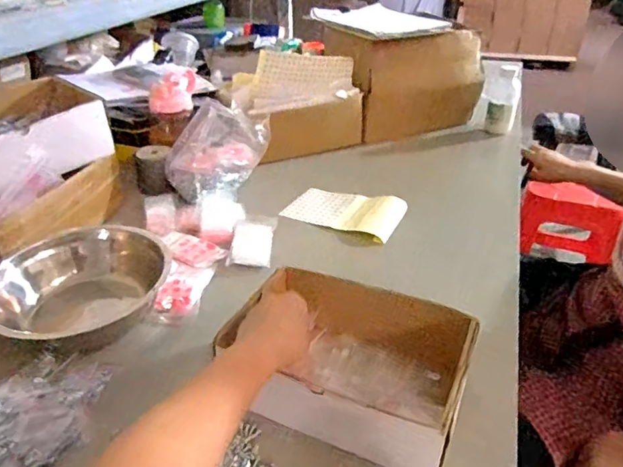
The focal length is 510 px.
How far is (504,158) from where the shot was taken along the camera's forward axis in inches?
55.21

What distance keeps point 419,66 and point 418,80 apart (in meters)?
0.03

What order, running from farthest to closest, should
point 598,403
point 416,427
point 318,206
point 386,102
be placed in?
point 386,102, point 318,206, point 598,403, point 416,427

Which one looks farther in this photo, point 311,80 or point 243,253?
point 311,80

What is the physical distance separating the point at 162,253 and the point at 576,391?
70.2 cm

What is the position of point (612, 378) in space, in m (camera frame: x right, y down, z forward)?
(0.471, 0.227, 0.829)

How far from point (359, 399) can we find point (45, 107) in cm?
83.7

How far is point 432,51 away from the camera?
1.28 metres

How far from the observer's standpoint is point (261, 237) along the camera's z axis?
88.9 centimetres

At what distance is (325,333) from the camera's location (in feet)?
2.18

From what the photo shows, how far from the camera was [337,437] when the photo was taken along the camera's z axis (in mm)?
554

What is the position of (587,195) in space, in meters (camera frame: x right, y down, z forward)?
(0.962, -0.132, 1.843)

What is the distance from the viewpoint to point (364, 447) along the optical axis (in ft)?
1.78

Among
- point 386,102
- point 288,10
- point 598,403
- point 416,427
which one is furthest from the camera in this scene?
point 288,10

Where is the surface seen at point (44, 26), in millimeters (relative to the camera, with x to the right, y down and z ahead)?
(-602, -468, 1125)

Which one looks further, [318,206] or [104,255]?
[318,206]

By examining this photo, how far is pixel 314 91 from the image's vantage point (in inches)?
45.80

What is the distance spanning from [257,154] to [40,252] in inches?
18.53

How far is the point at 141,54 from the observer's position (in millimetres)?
1502

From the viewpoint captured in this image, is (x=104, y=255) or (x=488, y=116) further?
(x=488, y=116)

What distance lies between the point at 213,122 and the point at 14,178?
0.39m

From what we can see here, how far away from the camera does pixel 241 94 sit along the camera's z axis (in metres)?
1.16

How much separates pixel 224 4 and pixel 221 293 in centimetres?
199.1
